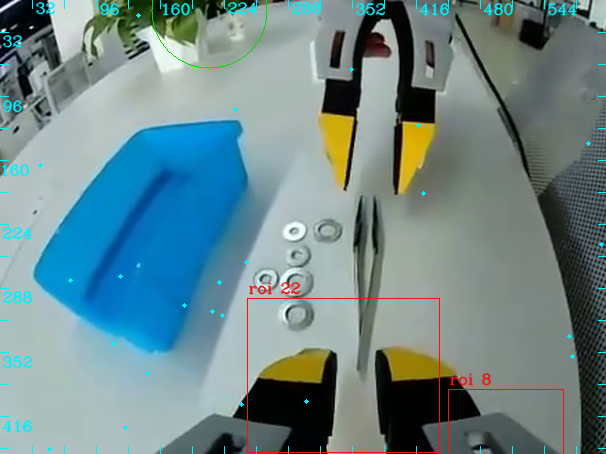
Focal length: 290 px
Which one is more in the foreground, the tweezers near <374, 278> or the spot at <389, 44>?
tweezers near <374, 278>
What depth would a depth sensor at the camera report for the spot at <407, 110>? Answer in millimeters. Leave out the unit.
155
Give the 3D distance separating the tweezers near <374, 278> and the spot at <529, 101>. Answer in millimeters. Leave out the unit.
286
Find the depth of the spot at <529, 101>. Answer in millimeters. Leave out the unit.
238
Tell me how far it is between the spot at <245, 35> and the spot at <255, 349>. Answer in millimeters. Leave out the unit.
840
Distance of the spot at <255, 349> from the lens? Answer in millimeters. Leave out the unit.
149
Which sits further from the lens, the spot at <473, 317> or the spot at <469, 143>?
spot at <469, 143>
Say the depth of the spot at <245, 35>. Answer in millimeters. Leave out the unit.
703
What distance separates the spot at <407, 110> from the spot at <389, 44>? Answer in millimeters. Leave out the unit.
444
